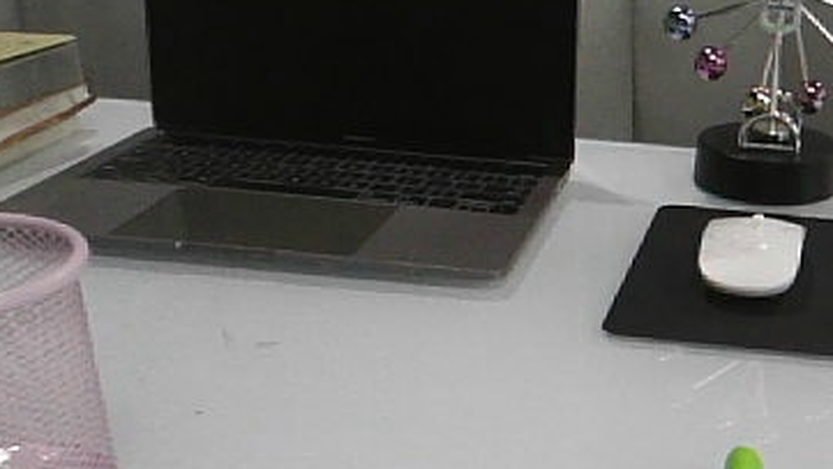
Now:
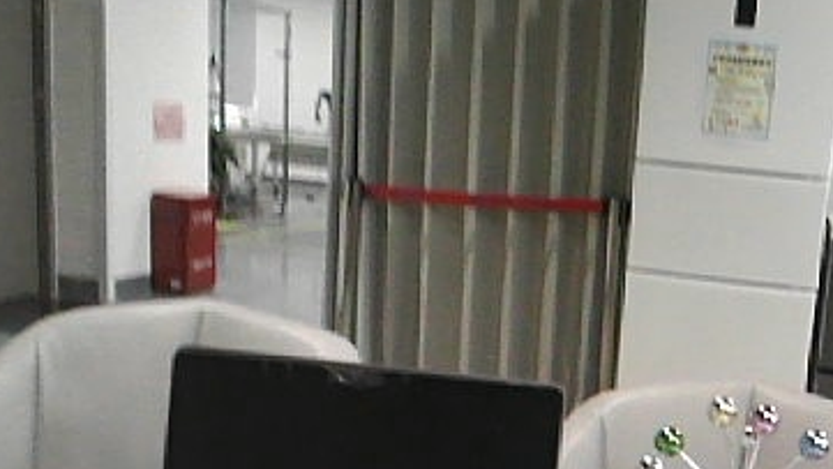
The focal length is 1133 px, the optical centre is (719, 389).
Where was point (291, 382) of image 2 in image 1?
out of view
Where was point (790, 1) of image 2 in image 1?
out of view
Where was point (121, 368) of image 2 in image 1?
out of view
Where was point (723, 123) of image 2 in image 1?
out of view
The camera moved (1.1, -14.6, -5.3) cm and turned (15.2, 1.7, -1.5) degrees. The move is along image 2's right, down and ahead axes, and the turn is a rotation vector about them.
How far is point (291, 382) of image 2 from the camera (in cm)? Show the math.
Same point in image 1: out of view, so can't triangulate
Estimated depth ≈ 86.3 cm
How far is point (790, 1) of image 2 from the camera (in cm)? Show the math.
Same point in image 1: out of view, so can't triangulate
Estimated depth ≈ 315.2 cm
